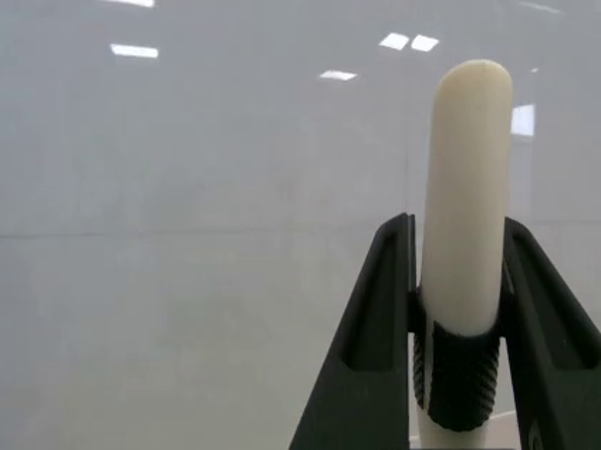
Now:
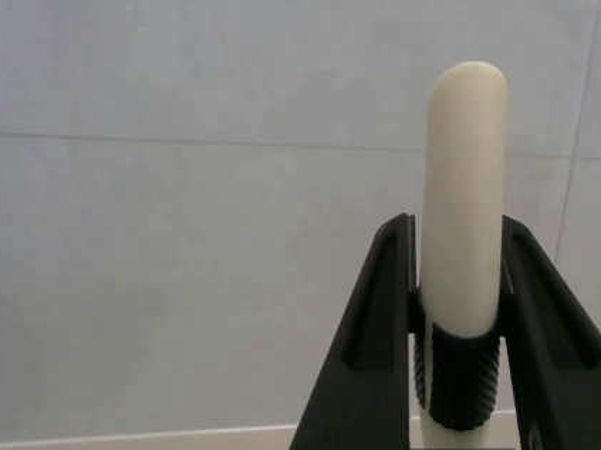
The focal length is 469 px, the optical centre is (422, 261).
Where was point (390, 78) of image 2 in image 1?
[262, 168]
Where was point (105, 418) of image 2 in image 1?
out of view
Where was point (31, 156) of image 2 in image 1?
out of view
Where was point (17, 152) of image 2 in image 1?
out of view
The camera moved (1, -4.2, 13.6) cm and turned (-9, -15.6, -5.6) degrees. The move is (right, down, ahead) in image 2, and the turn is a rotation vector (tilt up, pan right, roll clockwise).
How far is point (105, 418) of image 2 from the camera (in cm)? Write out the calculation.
Match in image 1: out of view, so can't triangulate
Depth by eye ≈ 55.8 cm
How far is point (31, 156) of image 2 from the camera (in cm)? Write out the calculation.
Match in image 1: out of view, so can't triangulate
Depth by eye ≈ 45.7 cm
